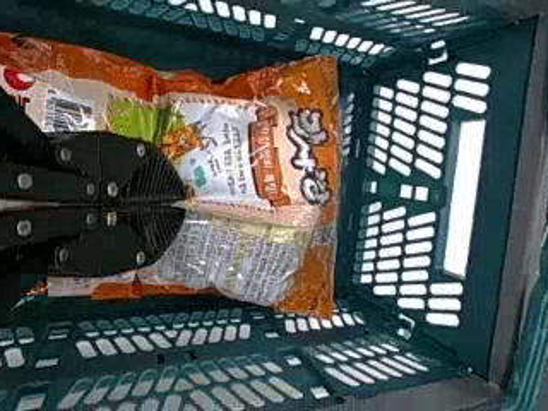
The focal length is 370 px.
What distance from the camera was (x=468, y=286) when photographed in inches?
7.71

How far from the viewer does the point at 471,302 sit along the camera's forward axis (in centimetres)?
19.2

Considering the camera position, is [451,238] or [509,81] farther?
[451,238]

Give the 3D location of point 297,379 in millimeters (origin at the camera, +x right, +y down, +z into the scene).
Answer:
(12, 85, 181)

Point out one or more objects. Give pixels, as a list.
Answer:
- snack bag (307, 172)

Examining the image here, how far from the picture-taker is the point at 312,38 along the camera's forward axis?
9.48 inches

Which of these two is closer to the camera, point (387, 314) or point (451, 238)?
point (451, 238)

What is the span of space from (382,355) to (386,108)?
173mm

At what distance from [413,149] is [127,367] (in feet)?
0.69

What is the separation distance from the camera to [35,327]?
0.720 feet

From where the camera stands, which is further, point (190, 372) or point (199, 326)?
point (199, 326)

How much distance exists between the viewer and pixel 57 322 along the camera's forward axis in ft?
0.75

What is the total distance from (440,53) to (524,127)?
0.08m

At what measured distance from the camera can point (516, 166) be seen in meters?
0.17

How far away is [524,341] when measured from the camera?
163 mm

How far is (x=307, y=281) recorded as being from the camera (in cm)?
24.5

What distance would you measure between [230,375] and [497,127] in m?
0.18

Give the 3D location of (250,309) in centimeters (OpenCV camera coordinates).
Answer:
(-1.6, 7.4, 26.7)
